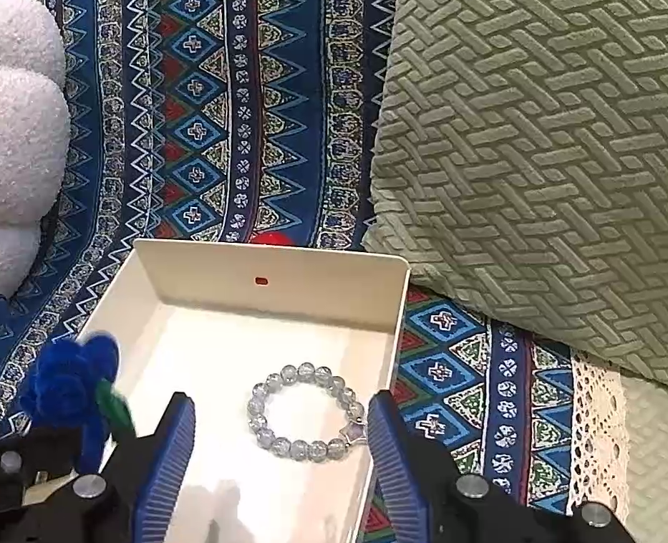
| point [173, 46] depth from viewpoint | 29.9 centimeters |
| the patterned cover near [225, 56] to point [560, 31] depth separation | 14.1 centimeters |
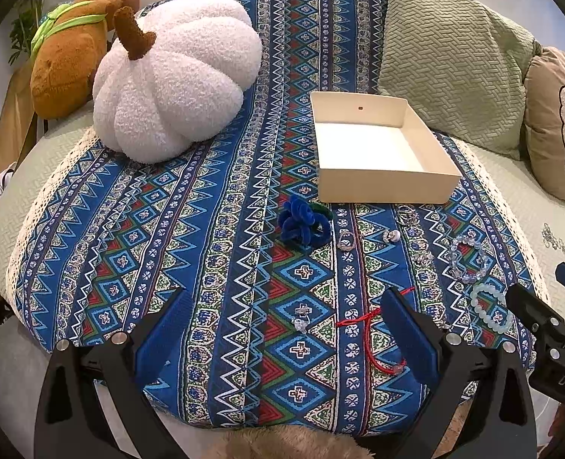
| point [286, 76] depth from viewpoint | 39.0 centimeters |
| the empty cream box near [381, 148] to the patterned blue cloth near [210, 242] depth separation | 8.1 centimeters |
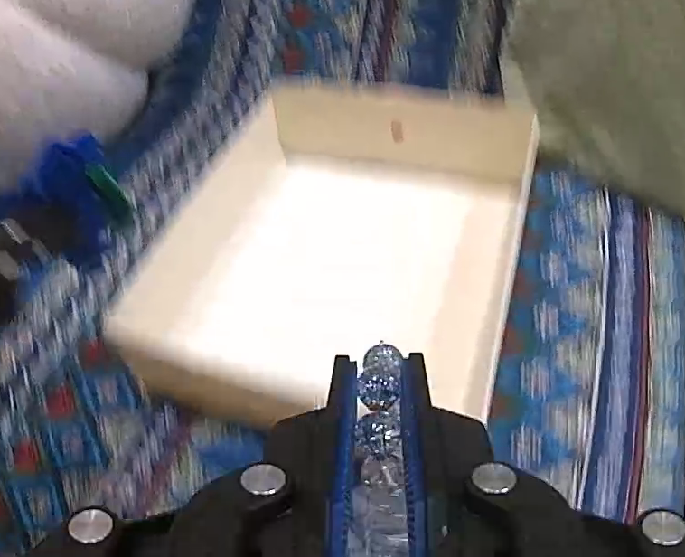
| point [680, 7] depth from viewpoint | 22.9 centimeters |
